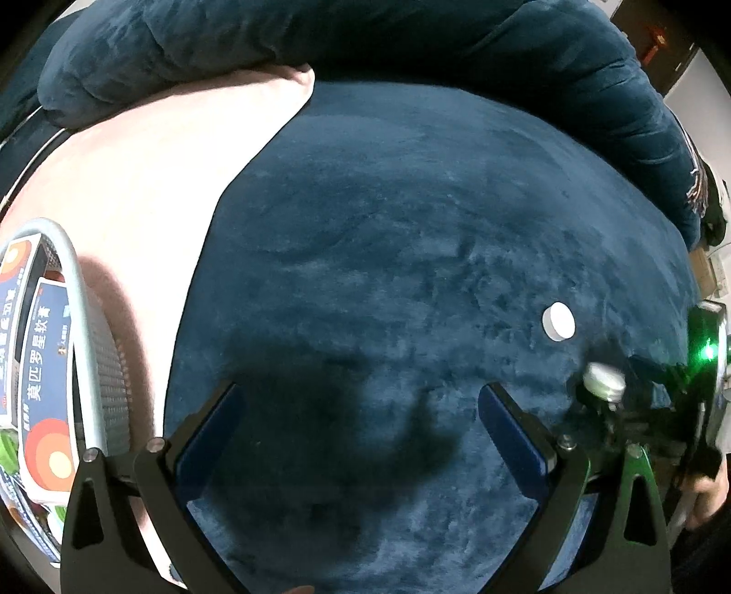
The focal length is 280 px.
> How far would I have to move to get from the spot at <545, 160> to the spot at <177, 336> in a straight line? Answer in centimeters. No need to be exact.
47 cm
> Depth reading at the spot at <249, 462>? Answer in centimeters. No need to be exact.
14 cm
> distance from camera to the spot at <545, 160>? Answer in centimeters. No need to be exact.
30 cm
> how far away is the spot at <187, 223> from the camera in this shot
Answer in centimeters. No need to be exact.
19 cm
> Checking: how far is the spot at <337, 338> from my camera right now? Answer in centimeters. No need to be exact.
18 cm
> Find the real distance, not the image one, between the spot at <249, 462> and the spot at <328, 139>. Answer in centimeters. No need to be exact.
28 cm
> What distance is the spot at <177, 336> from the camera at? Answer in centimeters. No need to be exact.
16 cm
